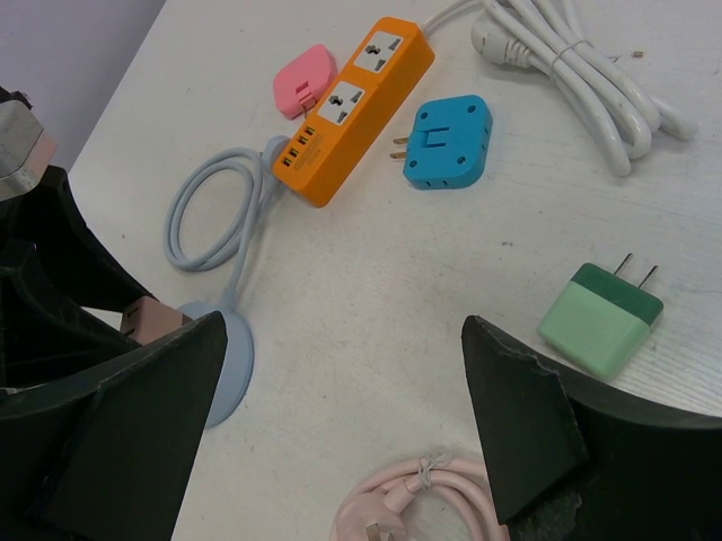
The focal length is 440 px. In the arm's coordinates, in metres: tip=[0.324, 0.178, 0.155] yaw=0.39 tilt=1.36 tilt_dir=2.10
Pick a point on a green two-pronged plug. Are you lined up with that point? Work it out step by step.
Green two-pronged plug: pixel (602, 316)
Spot straight below the gripper: (470, 391)
Offset right in the image ≈ 0.076 m
Offset up in the image ≈ 0.025 m
Image right, in the arm's axes = (cos(yaw), sin(yaw)) = (cos(0.39), sin(0.39)) = (0.925, 0.380)
Image up, in the arm's axes = (-sin(yaw), cos(yaw)) = (-0.380, 0.925)
Move = offset right × image right + offset up × image up = 0.076 × (0.925, 0.380) + 0.025 × (-0.380, 0.925) = (0.061, 0.052) m
Target = tip + move = (0.324, 0.178) + (0.061, 0.052) = (0.385, 0.230) m
Length of the move = √(0.061² + 0.052²) = 0.080 m
Lined up (within 0.02 m)? 0.080 ≥ 0.02, so no
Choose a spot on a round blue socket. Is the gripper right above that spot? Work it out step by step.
Round blue socket: pixel (237, 371)
Spot straight below the gripper: (470, 391)
Offset right in the image ≈ -0.187 m
Offset up in the image ≈ 0.030 m
Image right, in the arm's axes = (cos(yaw), sin(yaw)) = (cos(0.39), sin(0.39)) = (0.925, 0.380)
Image up, in the arm's axes = (-sin(yaw), cos(yaw)) = (-0.380, 0.925)
Move = offset right × image right + offset up × image up = -0.187 × (0.925, 0.380) + 0.030 × (-0.380, 0.925) = (-0.184, -0.043) m
Target = tip + move = (0.324, 0.178) + (-0.184, -0.043) = (0.140, 0.135) m
Length of the move = √((-0.184)² + (-0.043)²) = 0.189 m
Lined up (within 0.02 m)? 0.189 ≥ 0.02, so no
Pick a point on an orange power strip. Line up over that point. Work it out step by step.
Orange power strip: pixel (395, 55)
Spot straight below the gripper: (470, 391)
Offset right in the image ≈ -0.022 m
Offset up in the image ≈ 0.247 m
Image right, in the arm's axes = (cos(yaw), sin(yaw)) = (cos(0.39), sin(0.39)) = (0.925, 0.380)
Image up, in the arm's axes = (-sin(yaw), cos(yaw)) = (-0.380, 0.925)
Move = offset right × image right + offset up × image up = -0.022 × (0.925, 0.380) + 0.247 × (-0.380, 0.925) = (-0.114, 0.220) m
Target = tip + move = (0.324, 0.178) + (-0.114, 0.220) = (0.210, 0.398) m
Length of the move = √((-0.114)² + 0.220²) = 0.248 m
Lined up to begin with (within 0.02 m)? 0.248 ≥ 0.02, so no
